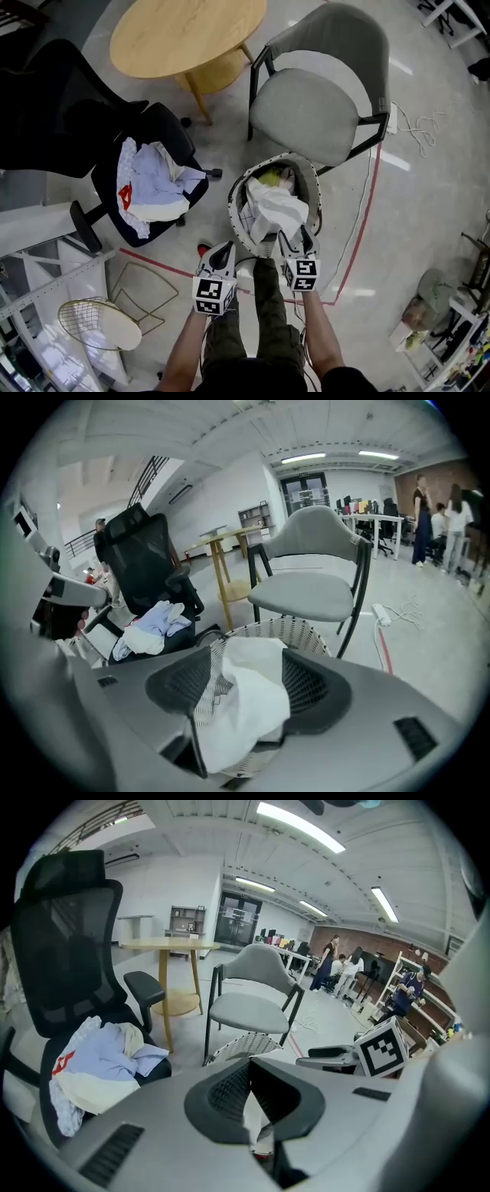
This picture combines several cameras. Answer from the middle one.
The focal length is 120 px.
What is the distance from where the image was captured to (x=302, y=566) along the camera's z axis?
5.575 feet

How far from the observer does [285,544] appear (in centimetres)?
60.6

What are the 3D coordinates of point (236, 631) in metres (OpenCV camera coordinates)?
(-0.033, 0.127, 0.375)

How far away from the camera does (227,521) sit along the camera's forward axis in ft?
9.851

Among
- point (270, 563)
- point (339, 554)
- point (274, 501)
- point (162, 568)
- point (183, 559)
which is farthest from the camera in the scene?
point (183, 559)

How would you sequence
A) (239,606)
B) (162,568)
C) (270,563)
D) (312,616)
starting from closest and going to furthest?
1. (312,616)
2. (162,568)
3. (239,606)
4. (270,563)

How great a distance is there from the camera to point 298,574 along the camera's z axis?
1.878 feet

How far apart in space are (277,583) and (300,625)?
0.247 meters

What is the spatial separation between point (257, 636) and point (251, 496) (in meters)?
3.280

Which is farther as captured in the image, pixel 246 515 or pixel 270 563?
pixel 246 515

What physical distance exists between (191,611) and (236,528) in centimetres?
313.5

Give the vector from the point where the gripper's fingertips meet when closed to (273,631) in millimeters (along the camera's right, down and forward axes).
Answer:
(107, 88, 308)

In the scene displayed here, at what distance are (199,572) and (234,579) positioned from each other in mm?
655

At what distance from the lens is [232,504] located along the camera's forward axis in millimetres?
2665

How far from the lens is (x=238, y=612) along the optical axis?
112.2 centimetres

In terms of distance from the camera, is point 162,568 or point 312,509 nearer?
point 312,509

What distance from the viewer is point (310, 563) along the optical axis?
68.68 inches

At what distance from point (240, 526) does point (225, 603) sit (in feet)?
9.445

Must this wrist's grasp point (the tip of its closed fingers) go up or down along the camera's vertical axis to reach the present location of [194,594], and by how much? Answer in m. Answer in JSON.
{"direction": "up", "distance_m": 0.048}

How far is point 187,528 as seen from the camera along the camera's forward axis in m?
3.556

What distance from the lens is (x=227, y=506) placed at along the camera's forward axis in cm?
273.4

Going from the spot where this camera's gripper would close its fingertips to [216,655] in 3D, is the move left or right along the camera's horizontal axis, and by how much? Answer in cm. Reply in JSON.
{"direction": "left", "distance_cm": 9.6}

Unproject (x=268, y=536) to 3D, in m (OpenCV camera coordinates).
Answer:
(0.496, -1.326, 2.490)

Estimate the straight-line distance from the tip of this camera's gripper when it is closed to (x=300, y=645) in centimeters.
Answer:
37.7

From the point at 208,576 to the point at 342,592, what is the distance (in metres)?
2.092

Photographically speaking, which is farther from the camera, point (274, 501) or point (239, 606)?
point (274, 501)

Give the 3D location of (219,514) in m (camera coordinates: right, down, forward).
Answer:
(-0.781, -2.319, 2.936)
